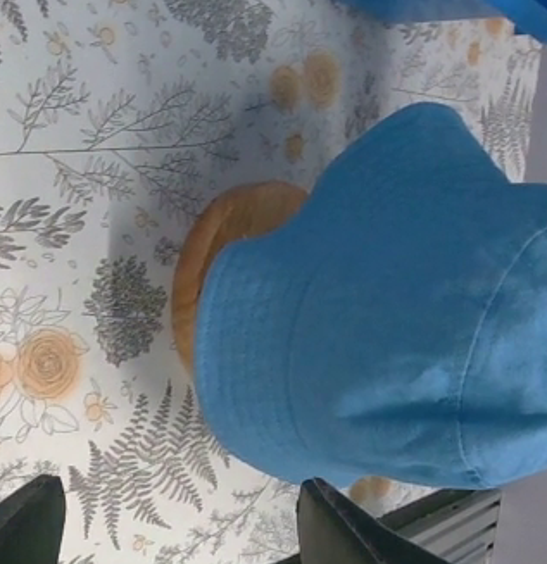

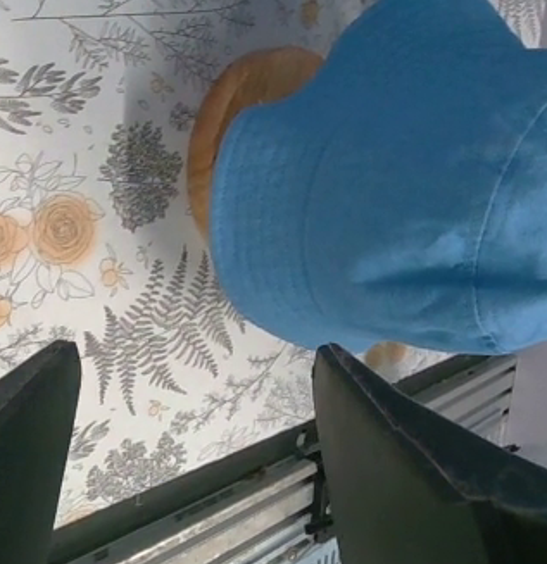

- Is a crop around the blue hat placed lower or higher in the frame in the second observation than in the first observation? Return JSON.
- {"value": "higher"}
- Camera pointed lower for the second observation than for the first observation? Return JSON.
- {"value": "yes"}
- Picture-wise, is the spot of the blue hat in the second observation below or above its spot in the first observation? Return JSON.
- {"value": "above"}
